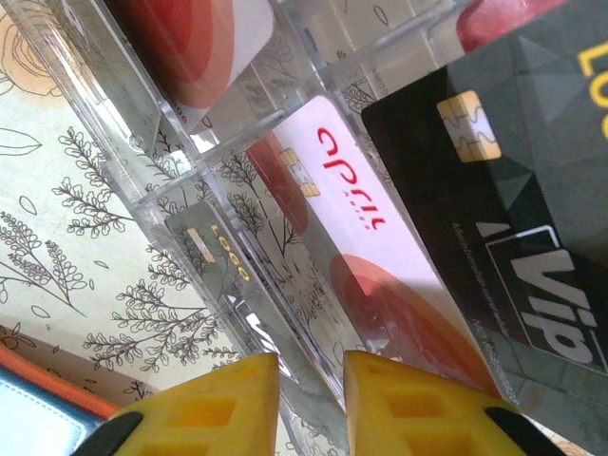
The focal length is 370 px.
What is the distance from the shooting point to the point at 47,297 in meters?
0.126

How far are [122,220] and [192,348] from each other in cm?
5.2

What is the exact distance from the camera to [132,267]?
0.127m

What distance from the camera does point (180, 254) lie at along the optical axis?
12.8 cm

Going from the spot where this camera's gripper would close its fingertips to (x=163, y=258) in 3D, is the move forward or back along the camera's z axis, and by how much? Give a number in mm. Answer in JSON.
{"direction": "forward", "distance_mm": 35}

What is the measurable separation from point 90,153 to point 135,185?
0.056 feet

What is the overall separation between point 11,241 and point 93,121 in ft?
0.160

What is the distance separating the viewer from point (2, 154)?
0.116 meters

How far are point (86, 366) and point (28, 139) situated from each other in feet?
0.263

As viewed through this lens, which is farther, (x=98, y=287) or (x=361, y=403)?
(x=98, y=287)

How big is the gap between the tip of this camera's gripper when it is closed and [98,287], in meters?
0.082

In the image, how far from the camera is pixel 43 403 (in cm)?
11.6

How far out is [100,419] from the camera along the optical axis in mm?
119

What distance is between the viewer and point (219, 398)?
70 mm

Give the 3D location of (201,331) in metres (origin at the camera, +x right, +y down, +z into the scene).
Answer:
(-0.038, 0.038, 0.135)

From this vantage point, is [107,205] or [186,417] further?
[107,205]

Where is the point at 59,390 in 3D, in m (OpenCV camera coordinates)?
(-0.080, 0.053, 0.118)

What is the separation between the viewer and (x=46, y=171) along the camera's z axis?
0.388ft

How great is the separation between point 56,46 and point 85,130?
0.026 meters

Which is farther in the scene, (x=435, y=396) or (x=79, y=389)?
(x=79, y=389)

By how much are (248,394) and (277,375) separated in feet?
0.052

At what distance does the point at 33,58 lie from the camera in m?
0.112

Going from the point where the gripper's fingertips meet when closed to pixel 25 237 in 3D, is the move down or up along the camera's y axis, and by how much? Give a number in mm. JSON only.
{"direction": "up", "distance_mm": 32}

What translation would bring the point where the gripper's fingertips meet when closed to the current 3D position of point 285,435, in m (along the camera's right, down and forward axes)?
(-0.010, 0.047, 0.054)

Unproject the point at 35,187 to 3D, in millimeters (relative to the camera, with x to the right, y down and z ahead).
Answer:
(-88, -13, 119)
